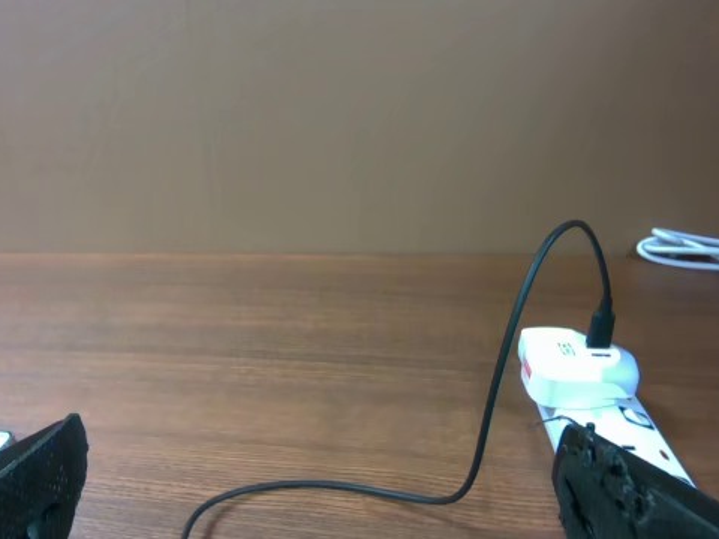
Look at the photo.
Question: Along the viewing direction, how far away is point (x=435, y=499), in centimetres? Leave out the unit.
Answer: 30.5

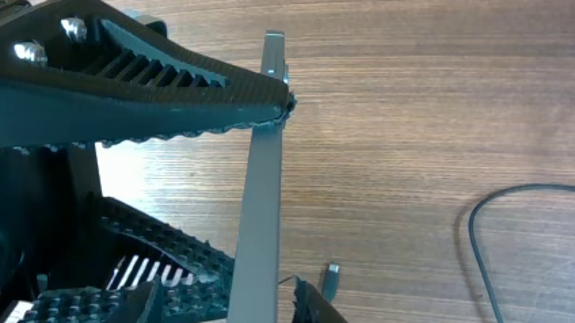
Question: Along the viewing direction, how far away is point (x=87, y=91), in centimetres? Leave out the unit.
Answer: 9.5

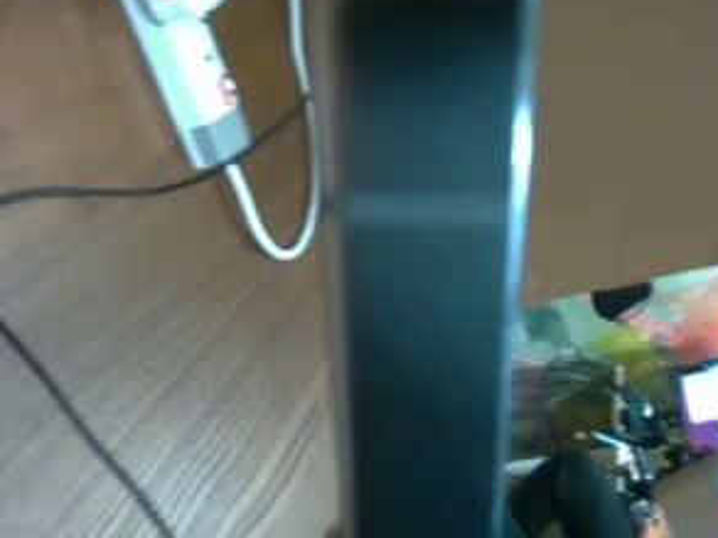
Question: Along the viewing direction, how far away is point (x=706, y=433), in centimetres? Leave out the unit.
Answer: 251.3

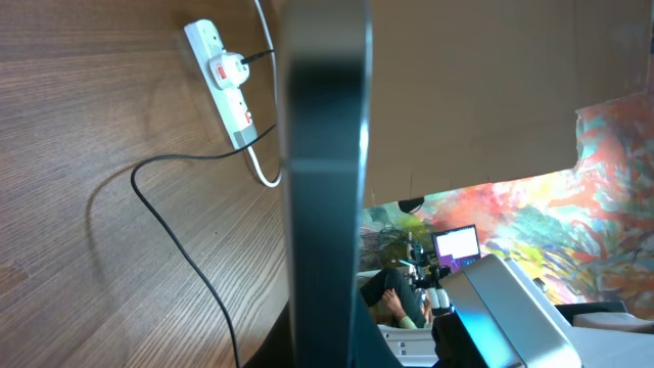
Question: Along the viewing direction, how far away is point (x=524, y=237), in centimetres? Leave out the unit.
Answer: 253.9

